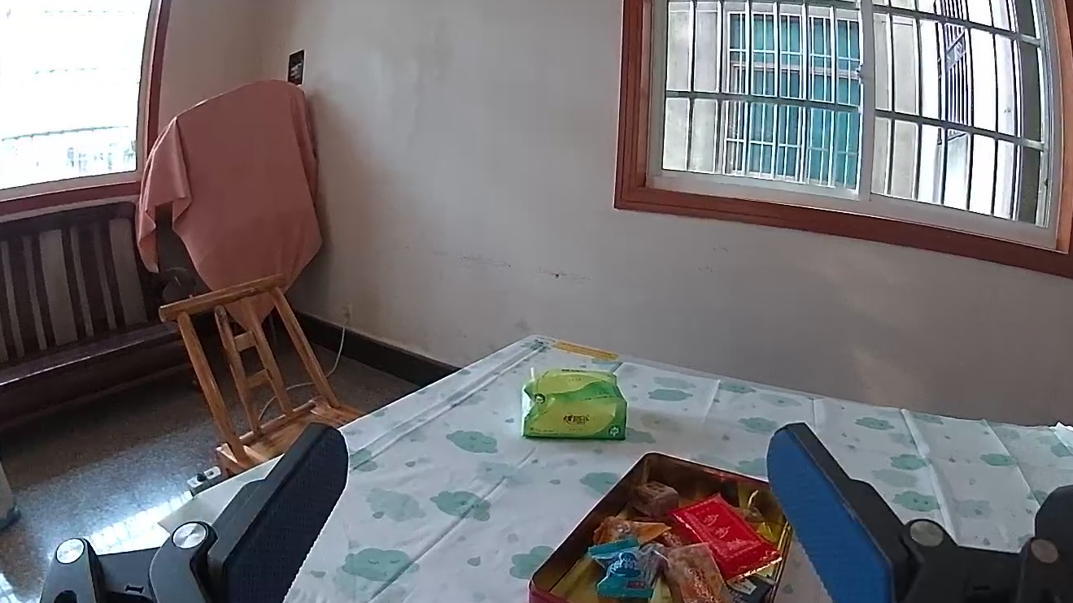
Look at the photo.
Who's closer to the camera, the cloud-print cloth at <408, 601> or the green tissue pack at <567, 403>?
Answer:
I'd say the cloud-print cloth.
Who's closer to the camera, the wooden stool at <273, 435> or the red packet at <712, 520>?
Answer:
I'd say the red packet.
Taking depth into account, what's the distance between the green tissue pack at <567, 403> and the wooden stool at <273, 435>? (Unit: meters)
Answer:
About 0.883 m.
